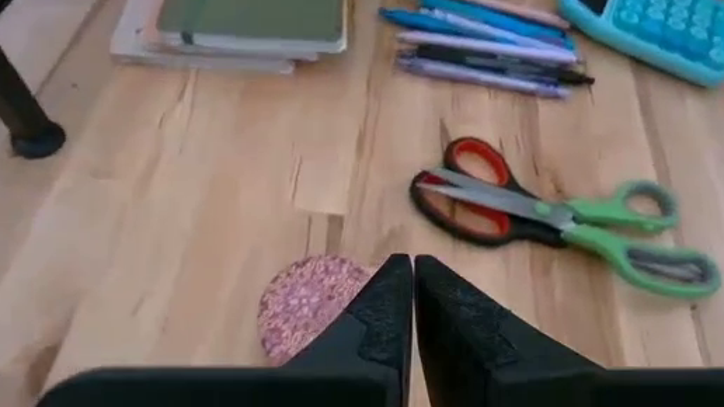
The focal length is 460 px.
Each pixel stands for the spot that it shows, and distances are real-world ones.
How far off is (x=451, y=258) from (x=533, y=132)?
12.8 cm

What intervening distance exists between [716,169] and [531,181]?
0.511 feet

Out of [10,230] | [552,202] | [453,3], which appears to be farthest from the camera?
[453,3]

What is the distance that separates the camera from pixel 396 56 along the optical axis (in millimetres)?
360

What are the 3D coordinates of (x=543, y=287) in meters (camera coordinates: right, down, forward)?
(0.112, 0.051, 0.276)

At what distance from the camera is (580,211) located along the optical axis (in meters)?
0.287

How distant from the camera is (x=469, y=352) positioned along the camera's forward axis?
0.064 m

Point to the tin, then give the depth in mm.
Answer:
(314, 308), 216 mm

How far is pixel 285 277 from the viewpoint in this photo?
22.4 centimetres

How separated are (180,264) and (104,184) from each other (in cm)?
7.4

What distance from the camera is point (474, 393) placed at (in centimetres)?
6.3

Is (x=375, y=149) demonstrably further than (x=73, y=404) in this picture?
Yes

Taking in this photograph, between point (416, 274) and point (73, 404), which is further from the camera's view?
point (416, 274)

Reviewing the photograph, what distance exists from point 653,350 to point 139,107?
36.2 centimetres

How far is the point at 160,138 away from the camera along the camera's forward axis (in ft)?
0.990

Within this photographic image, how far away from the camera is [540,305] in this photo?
0.886ft

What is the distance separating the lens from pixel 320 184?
296 millimetres

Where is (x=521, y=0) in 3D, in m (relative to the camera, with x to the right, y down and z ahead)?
(0.148, -0.189, 0.414)
